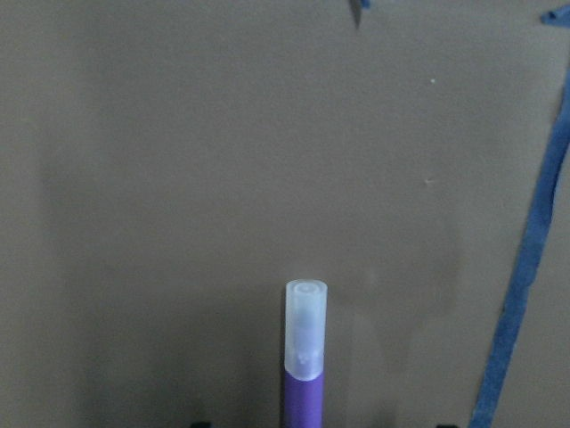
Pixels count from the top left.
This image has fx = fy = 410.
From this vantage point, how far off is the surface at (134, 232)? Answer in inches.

~6.3 in.

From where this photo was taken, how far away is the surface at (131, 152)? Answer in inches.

~6.0 in.

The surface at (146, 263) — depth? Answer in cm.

~16.3 cm.

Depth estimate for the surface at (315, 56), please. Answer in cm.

~14.5 cm.

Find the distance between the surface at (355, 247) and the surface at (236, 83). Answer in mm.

~76 mm.

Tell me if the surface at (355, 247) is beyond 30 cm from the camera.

No.

